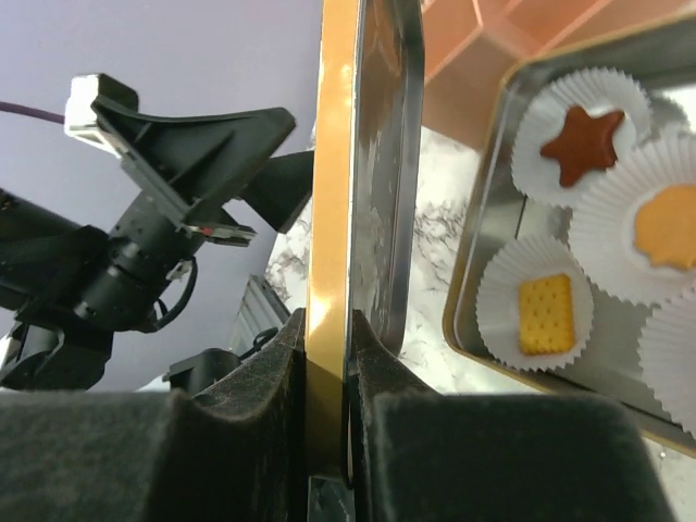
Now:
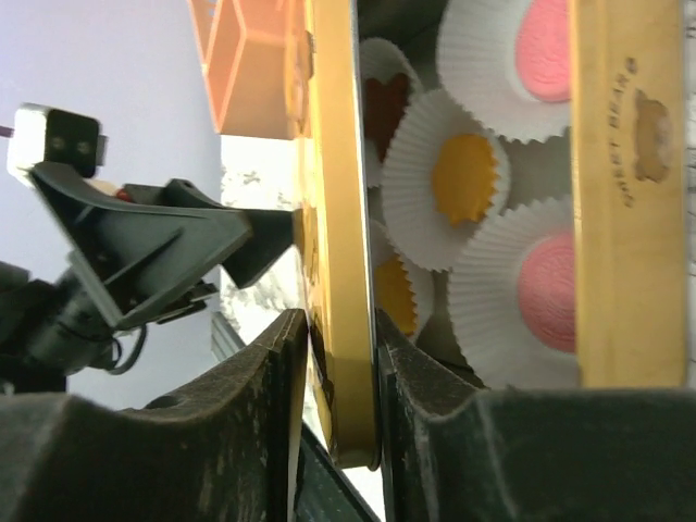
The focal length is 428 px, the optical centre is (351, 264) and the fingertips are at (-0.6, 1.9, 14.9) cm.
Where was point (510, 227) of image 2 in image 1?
out of view
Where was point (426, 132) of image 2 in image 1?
[648, 172]
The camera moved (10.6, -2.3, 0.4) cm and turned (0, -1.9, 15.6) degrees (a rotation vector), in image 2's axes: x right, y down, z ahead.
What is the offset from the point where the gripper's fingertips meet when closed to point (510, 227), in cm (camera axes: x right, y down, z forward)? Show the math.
Match in image 1: out of view, so can't triangulate
Estimated depth ≈ 16.6 cm
Right of the camera = (x − centre x) × depth ÷ focal length = (510 − 351) × 16.6 ÷ 428 = 6.2 cm
Down from the camera = (y − centre y) × depth ÷ focal length = (227 − 264) × 16.6 ÷ 428 = -1.4 cm
Offset = (right, down, depth) − fingertips = (6.2, -1.4, 16.6) − (-0.6, 1.9, 14.9) = (6.8, -3.3, 1.7) cm
Is that point where the fingertips would close? no
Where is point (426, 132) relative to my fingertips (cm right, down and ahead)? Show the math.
Match in image 1: (648, 172)
Lens distortion: small
Corrected for the turn = (648, 172) rotated by (0, 1.9, -15.6) degrees = (632, 90)
Shift in x = 632 − 426 = 206 px
Pixels from centre = 632 − 351 = 281 px
Depth = (focal length × move right − pixels from centre × move ahead) ÷ shift = (428 × 10.6 − 281 × 0.4) ÷ 206 = (4536.8 − 112.4) ÷ 206 = 4424.4 ÷ 206 = 21.5 cm
Right of the camera = (x − centre x) × depth ÷ focal length = (426 − 351) × 21.5 ÷ 428 = 3.8 cm
Down from the camera = (y − centre y) × depth ÷ focal length = (132 − 264) × 21.5 ÷ 428 = -6.6 cm
Offset = (right, down, depth) − fingertips = (3.8, -6.6, 21.5) − (-0.6, 1.9, 14.9) = (4.4, -8.5, 6.6) cm
Is that point where the fingertips would close? no
